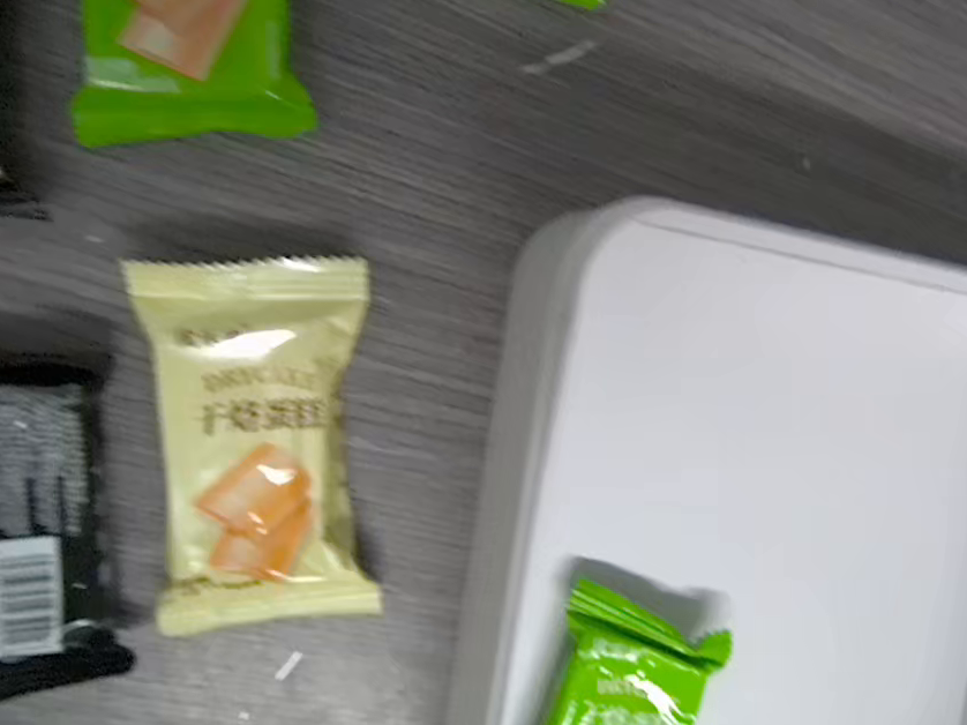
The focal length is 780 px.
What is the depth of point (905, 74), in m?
0.244
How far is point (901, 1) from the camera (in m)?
0.241
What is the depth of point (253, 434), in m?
0.190
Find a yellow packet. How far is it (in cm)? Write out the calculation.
Position in the image: (252, 330)
Edge pixels: (245, 262), (260, 620)
Size in pixels = √((260 − 245)² + (620 − 262)²) = 358 px
Real size ≈ 8.6 cm
Depth = focal length × real size / size in pixels = 780 × 8.6 / 358 = 18.7 cm
